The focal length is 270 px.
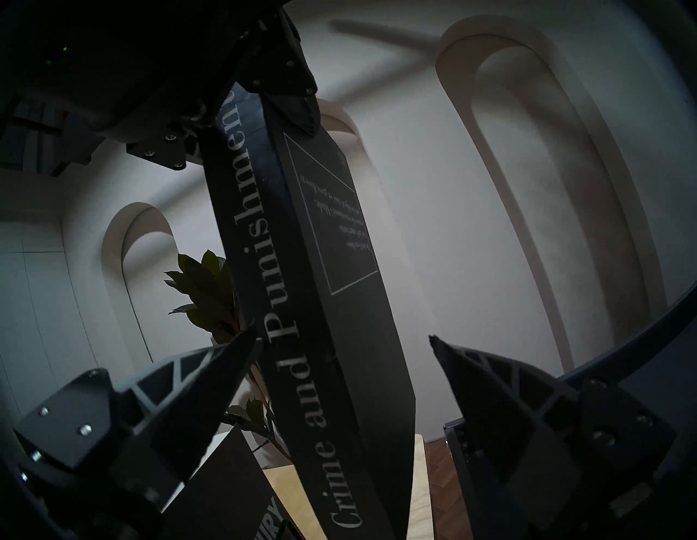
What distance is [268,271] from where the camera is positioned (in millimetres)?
111

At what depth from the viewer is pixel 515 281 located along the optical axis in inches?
48.10

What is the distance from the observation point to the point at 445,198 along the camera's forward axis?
50.27 inches

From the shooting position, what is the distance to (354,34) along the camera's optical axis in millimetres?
1335

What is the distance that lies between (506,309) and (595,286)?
0.652 m

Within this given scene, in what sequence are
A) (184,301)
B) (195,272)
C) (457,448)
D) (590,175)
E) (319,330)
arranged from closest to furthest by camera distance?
(319,330)
(457,448)
(195,272)
(590,175)
(184,301)

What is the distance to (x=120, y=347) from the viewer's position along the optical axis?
1716mm

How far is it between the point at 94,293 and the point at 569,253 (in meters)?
3.241

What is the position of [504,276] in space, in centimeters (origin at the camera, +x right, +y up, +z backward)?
(77.5, -3.2, -123.1)

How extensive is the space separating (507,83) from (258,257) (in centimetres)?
194.8

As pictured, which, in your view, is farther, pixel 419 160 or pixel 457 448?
pixel 419 160

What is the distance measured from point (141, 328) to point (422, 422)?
7.076 feet

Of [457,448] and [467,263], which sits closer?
[457,448]

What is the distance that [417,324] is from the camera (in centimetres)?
150.6

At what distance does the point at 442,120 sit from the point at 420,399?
1.543m

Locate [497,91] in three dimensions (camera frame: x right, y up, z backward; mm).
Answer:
(897, 1055, -1375)

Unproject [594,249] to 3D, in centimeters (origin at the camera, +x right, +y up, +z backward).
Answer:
(142.2, 11.4, -129.1)

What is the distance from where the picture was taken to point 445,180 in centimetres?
127.2

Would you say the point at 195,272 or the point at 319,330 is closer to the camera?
the point at 319,330

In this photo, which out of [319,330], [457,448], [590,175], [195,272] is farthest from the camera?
[590,175]

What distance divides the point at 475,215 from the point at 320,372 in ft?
4.424

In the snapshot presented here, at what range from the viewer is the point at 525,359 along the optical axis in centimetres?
121.9

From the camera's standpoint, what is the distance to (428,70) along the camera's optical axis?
1.266 meters
